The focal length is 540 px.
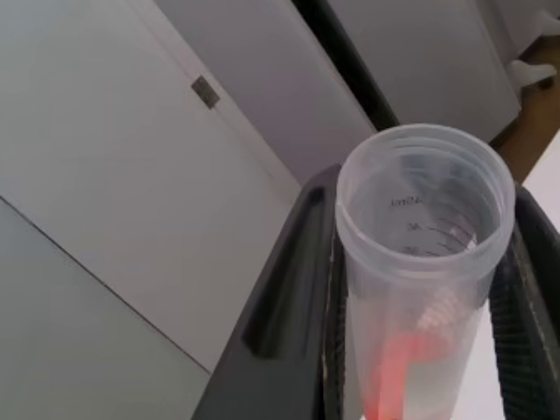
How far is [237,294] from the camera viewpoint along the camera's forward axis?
102.4 centimetres

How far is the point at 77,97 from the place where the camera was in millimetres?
829

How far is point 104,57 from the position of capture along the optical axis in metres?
0.785

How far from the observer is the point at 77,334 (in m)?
1.026

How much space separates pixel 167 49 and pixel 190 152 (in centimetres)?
15.7

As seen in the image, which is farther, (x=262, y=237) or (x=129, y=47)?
(x=262, y=237)

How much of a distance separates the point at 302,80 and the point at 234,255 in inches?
14.15

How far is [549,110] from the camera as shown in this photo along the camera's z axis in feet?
5.636

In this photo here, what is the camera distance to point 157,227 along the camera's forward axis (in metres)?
0.954

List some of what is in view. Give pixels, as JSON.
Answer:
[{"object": "clear test tube", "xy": [410, 304]}]

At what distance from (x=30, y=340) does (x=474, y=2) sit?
1444 millimetres

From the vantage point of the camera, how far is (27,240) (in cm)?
97.3

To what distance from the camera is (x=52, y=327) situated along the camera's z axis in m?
1.004

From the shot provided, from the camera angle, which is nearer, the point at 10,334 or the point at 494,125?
the point at 10,334

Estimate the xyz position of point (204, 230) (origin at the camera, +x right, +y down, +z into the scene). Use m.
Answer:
(-0.123, 0.035, 0.943)

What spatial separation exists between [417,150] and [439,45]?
62.84 inches

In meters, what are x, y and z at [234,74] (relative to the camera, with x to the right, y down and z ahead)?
(-0.081, -0.255, 1.034)

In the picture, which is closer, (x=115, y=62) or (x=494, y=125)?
(x=115, y=62)
